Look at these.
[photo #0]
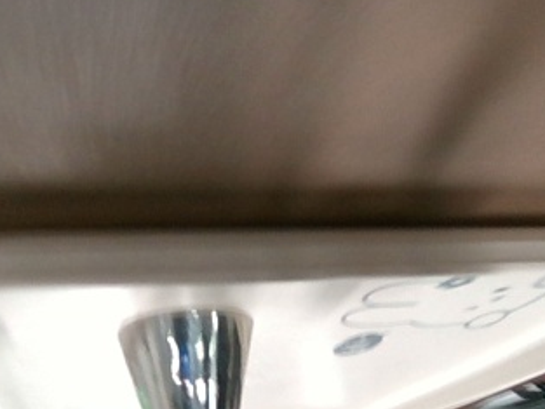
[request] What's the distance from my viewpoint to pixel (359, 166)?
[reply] About 12.9 cm.
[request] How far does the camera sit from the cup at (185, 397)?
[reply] About 17.5 cm.
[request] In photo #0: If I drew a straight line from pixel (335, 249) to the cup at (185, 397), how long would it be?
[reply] About 6.7 cm apart.
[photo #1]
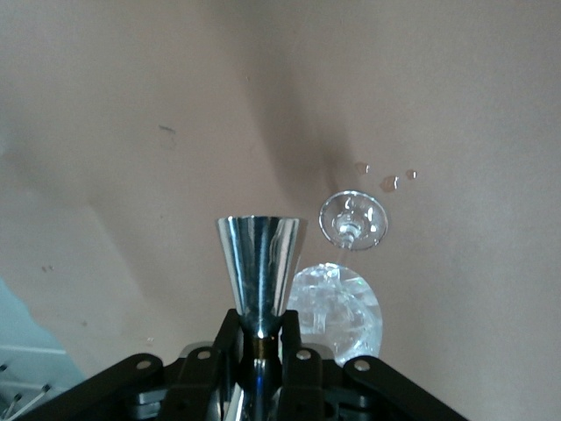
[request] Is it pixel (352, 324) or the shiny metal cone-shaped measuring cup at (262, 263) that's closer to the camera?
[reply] The nearer one is the shiny metal cone-shaped measuring cup at (262, 263).
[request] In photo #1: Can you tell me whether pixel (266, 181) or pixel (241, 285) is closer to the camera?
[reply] Pixel (241, 285) is the nearer one.
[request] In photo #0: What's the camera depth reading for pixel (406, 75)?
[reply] That's 10.5 cm.
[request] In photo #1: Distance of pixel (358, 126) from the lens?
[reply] Depth: 30.2 cm.
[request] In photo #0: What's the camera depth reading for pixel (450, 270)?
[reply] It's 14.7 cm away.
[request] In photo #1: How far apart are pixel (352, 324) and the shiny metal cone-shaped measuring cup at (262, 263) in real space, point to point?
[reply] Roughly 12.7 cm in a straight line.
